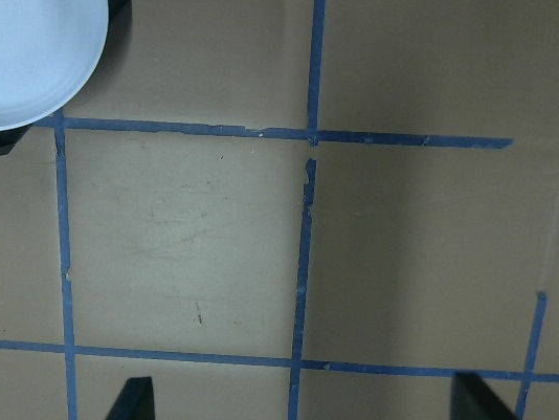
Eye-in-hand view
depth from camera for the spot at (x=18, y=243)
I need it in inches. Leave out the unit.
18.9

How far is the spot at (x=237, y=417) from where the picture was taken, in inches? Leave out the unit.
20.7

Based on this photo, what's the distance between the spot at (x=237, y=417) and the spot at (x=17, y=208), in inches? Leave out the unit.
12.5

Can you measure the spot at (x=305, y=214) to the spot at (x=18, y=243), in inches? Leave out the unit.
11.4

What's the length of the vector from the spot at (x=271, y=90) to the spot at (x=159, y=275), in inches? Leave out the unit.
8.5

